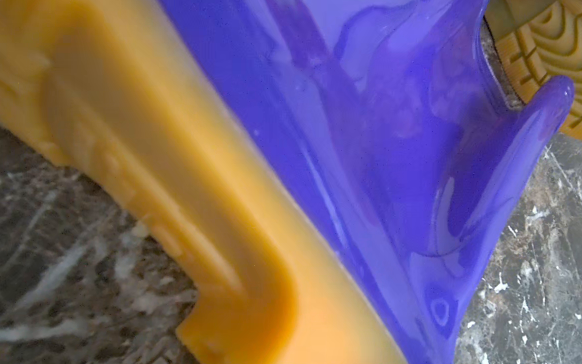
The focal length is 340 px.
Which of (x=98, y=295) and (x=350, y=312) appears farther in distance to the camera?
(x=98, y=295)

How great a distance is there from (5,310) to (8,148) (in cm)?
4.1

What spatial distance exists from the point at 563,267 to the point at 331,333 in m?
0.27

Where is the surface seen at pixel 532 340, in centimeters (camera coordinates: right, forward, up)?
(15.9, 19.8, -9.7)

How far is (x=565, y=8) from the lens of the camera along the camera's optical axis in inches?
8.98

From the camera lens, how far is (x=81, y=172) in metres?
0.11

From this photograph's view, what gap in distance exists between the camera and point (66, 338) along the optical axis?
95 millimetres

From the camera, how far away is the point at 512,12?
254mm

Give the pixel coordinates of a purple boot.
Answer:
(365, 123)

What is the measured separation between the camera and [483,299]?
18.4 cm

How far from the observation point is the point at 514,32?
0.840 feet

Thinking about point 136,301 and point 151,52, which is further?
point 136,301

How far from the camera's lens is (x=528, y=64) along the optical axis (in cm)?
25.6

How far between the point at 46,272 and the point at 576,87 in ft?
1.08

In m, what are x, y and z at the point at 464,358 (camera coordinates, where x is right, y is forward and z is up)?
(0.093, 0.164, -0.088)

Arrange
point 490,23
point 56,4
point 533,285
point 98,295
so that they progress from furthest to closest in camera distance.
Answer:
point 490,23 → point 533,285 → point 98,295 → point 56,4

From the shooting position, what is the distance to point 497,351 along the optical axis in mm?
178

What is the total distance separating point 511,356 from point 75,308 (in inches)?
8.73
